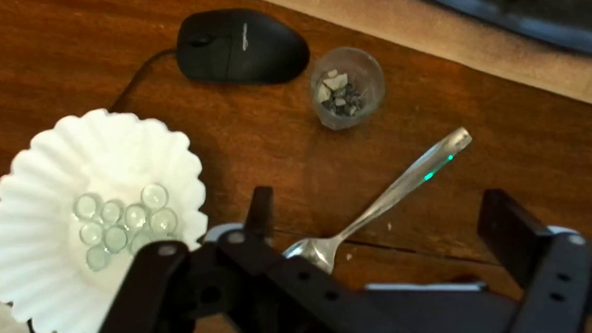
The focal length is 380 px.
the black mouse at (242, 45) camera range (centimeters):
29
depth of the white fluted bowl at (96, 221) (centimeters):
29
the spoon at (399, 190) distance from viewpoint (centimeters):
31
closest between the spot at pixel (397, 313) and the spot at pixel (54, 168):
spot at pixel (397, 313)
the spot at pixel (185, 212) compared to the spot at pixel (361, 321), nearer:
spot at pixel (361, 321)
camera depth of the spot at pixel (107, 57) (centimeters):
33
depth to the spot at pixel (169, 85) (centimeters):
32
